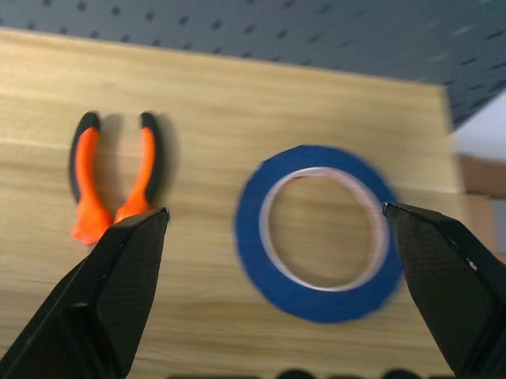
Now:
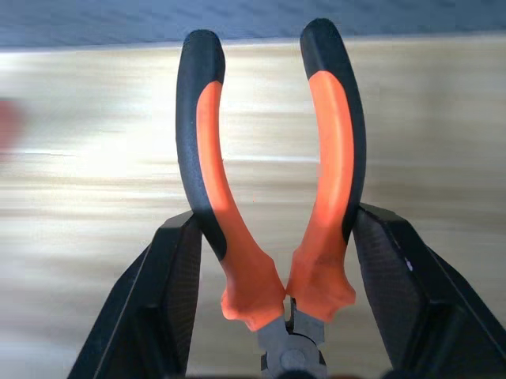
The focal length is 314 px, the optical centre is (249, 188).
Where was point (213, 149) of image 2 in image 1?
moved
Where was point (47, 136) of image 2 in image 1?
out of view
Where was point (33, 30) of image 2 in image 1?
out of view
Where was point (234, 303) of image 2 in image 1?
moved
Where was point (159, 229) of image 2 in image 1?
on the gripper
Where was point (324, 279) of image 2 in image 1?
moved
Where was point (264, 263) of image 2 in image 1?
moved
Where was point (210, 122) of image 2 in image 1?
moved
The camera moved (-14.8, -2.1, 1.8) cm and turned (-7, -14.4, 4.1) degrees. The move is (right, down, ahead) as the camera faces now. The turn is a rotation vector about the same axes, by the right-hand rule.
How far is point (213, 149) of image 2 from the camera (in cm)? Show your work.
In image 1: it moved, so can't triangulate
Depth: about 8.7 cm
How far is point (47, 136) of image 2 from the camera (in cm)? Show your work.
In image 1: out of view, so can't triangulate
Depth: about 25.4 cm
